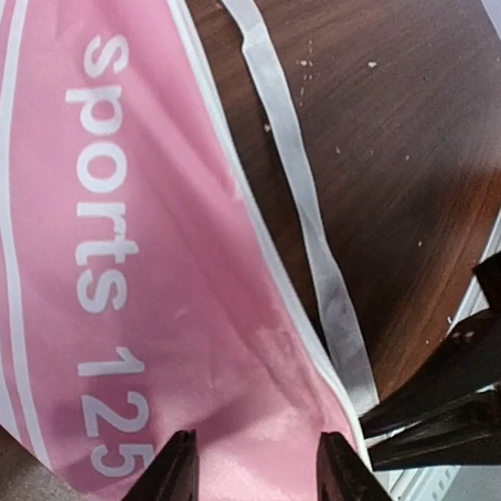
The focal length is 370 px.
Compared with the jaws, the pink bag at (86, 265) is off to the left.
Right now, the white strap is 9.9 cm from the gripper tips.
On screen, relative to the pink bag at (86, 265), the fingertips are lower.
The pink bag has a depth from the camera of 10.6 cm.
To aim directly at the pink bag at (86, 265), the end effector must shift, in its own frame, up.
